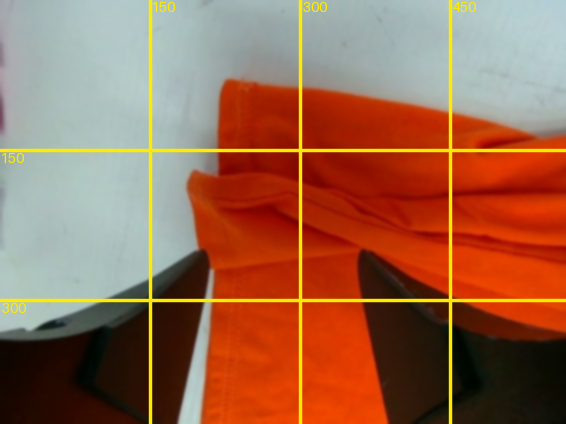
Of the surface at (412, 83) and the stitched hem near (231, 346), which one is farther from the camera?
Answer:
The stitched hem near (231, 346)
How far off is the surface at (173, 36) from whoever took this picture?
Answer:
189mm
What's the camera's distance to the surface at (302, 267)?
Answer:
195mm
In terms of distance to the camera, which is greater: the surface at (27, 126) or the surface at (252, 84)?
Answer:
The surface at (27, 126)
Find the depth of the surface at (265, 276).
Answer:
199mm
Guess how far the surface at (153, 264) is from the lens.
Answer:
214mm
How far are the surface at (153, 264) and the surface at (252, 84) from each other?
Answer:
121mm
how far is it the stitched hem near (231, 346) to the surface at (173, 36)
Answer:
180mm
